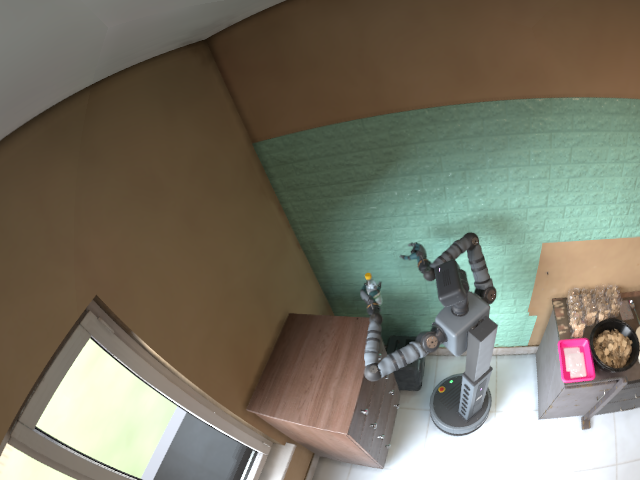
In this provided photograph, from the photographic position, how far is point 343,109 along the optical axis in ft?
4.262

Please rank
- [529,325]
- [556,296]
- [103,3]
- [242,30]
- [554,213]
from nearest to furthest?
[103,3]
[242,30]
[554,213]
[556,296]
[529,325]

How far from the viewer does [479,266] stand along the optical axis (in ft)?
4.221

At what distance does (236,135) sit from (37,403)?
139.9cm

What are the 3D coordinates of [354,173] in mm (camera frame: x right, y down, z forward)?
(168, -325, 1502)

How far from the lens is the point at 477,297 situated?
4.131 ft

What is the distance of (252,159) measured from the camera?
5.121 ft

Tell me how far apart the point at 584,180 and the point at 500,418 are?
1.714 meters

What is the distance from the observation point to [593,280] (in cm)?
140.9

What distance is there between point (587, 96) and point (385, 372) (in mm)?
1448

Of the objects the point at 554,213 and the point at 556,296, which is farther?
the point at 556,296

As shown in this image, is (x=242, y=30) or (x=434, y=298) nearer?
(x=242, y=30)

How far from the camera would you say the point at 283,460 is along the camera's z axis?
5.122 ft

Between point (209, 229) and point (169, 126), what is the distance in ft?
1.513

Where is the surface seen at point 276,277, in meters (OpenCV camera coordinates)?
(-0.240, 0.207, 1.713)

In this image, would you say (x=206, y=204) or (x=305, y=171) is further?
(x=305, y=171)

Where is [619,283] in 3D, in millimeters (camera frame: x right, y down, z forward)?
(1913, 278, 1340)

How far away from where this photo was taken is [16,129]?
536 mm

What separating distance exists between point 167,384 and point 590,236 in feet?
7.060

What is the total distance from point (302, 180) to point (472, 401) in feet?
5.129

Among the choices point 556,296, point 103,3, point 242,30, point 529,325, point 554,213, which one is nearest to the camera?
point 103,3

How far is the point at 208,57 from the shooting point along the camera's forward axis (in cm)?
124.5

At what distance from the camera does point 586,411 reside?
1.362 m
